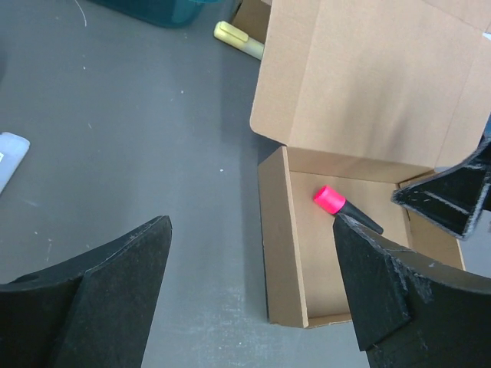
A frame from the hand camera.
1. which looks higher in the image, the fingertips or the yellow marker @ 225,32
The yellow marker @ 225,32.
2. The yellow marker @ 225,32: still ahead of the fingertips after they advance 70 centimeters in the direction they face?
No.
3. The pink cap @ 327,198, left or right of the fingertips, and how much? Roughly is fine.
10 centimeters right.
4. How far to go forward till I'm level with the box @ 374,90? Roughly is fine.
About 22 centimeters.
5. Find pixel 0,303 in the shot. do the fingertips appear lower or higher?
Higher.
